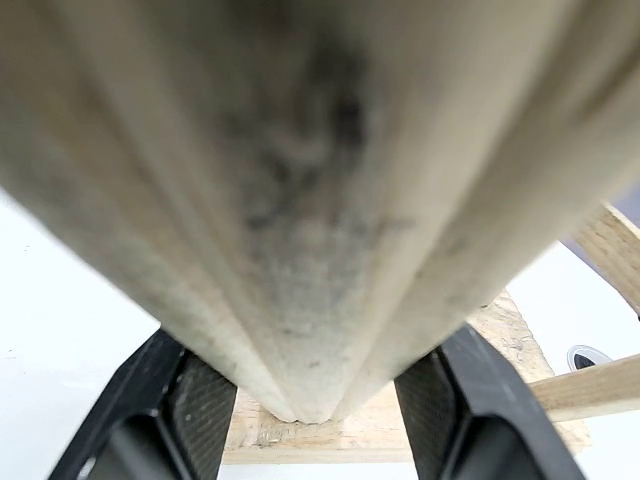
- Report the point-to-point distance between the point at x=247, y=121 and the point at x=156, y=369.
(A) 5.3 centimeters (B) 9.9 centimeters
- (A)
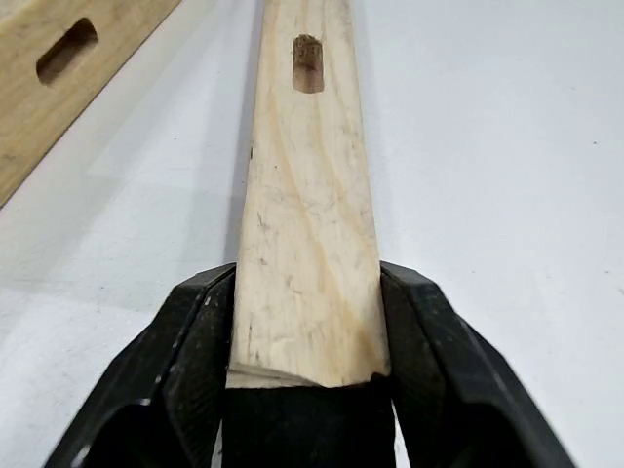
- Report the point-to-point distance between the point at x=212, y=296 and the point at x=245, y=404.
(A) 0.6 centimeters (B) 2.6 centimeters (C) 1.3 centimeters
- (B)
